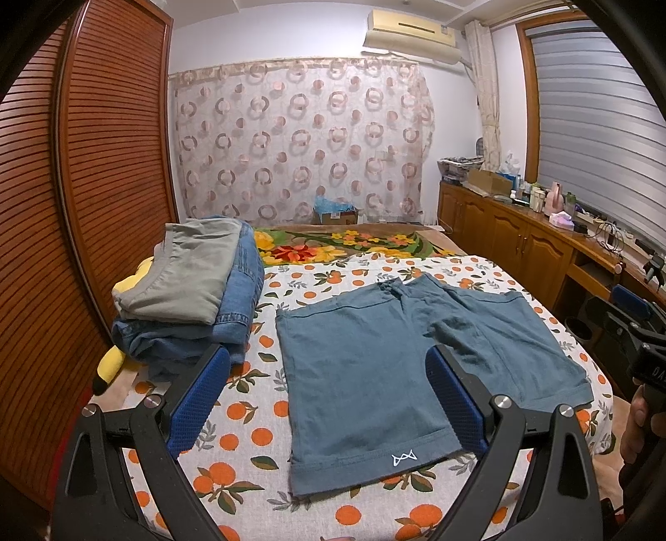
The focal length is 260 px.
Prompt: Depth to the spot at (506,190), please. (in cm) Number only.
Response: 149.0

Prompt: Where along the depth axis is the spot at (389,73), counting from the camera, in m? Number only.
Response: 1.573

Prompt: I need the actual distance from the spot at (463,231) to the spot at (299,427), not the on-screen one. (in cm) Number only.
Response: 206.3

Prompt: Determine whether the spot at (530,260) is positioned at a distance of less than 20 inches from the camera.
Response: Nope

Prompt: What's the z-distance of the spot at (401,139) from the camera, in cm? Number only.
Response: 185.7

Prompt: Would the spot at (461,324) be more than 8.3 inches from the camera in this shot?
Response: Yep

